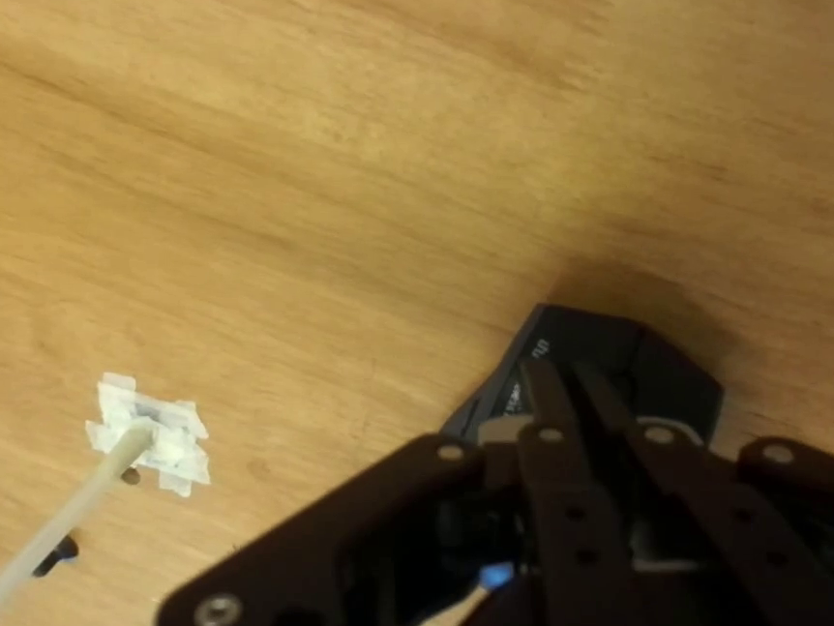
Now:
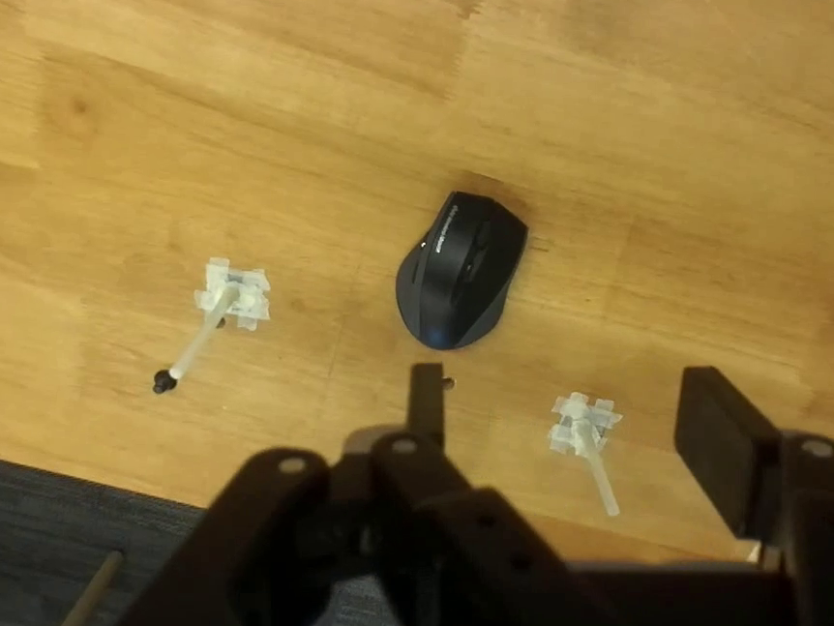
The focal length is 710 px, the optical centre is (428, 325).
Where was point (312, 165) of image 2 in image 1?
[270, 222]
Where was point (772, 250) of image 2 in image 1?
out of view
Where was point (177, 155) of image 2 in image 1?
[24, 186]
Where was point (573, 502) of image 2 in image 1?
out of view
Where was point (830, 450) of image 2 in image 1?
on the gripper
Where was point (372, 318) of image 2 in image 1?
hidden
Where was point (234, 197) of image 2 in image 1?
[132, 272]
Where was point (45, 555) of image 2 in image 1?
hidden
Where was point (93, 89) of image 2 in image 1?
out of view
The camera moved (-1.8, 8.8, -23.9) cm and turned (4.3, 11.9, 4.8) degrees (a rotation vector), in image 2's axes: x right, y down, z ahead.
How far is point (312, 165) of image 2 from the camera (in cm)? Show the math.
Match in image 1: (270, 222)
Lens distortion: small
With the camera's turn undone = (270, 222) rotated by (-4.3, -11.9, -4.8) degrees = (101, 291)
Shift in x = 101 - 312 = -211 px
Pixels from centre = 101 - 428 = -327 px
Depth = (focal length * move right - pixels from centre * move ahead) / shift = (710 * (-1.8) - (-327) * (-23.9)) / (-211) = (-1278 - 7815.3) / (-211) = -9093.3 / (-211) = 43.1 cm
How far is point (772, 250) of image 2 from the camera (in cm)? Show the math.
Match in image 1: out of view, so can't triangulate
Depth by eye: about 44.3 cm
